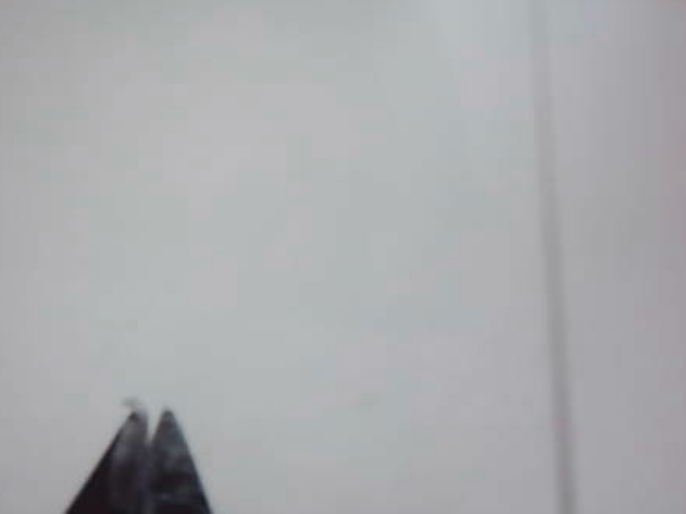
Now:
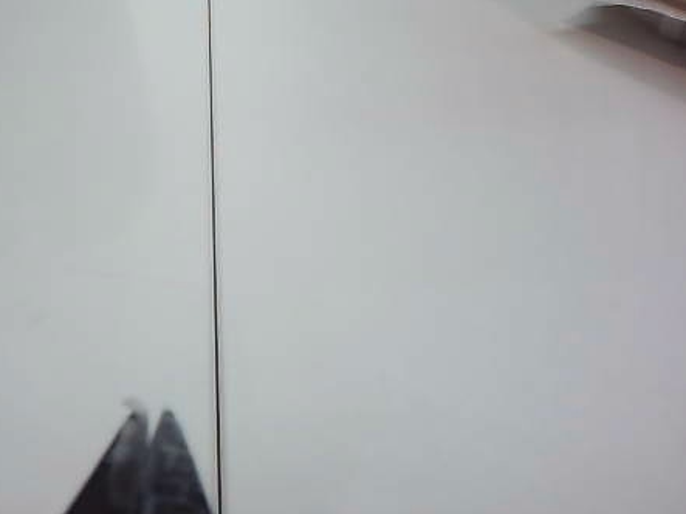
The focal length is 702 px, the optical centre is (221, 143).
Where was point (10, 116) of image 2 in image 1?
[335, 168]
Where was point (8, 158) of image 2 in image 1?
[335, 212]
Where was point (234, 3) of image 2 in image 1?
[575, 86]
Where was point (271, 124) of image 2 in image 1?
[628, 234]
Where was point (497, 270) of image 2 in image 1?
out of view
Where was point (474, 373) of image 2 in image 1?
out of view
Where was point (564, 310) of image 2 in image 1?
out of view
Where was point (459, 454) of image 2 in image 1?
out of view
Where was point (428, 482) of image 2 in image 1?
out of view
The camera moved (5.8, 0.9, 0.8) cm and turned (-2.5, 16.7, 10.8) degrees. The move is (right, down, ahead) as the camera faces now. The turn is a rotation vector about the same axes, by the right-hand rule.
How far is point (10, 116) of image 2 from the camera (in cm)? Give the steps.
In image 1: (335, 168)
Lens distortion: small
With the camera's turn undone = (335, 168) rotated by (2.5, -16.7, -10.8) degrees = (130, 135)
Disparity in x = 130 - 10 = 120 px
Pixels from centre = 130 - 221 = -91 px
Depth = (focal length × move right - pixels from centre × move ahead) / disparity = (702 × 5.8 - (-91) × 0.8) / 120 = (4071.6 - (-72.8)) / 120 = 4144.4 / 120 = 34.5 cm
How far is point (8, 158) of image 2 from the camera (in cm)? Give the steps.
In image 1: (335, 212)
Lens distortion: small
With the camera's turn undone = (335, 212) rotated by (2.5, -16.7, -10.8) degrees = (138, 178)
Disparity in x = 138 - 8 = 130 px
Pixels from centre = 138 - 221 = -83 px
Depth = (focal length × move right - pixels from centre × move ahead) / disparity = (702 × 5.8 - (-83) × 0.8) / 130 = (4071.6 - (-66.4)) / 130 = 4138 / 130 = 31.8 cm
